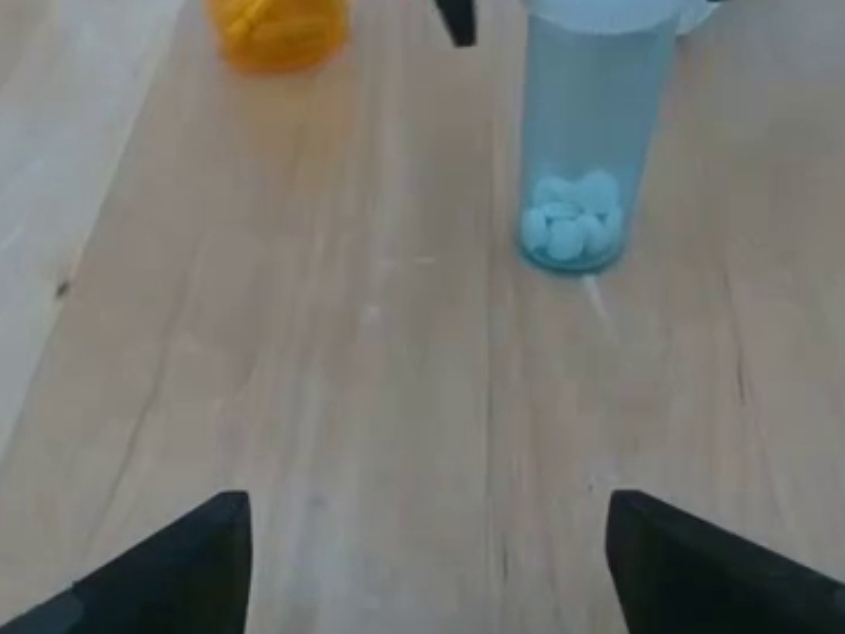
[request] Which direction, right or left in the image, do you nudge the white cap near (646,5) to move it nearer the orange bottle near (279,10)?
[reply] Left
[request] From the camera's viewpoint, on which side of the white cap near (646,5) is the orange bottle near (279,10) located: right or left?
[reply] Left
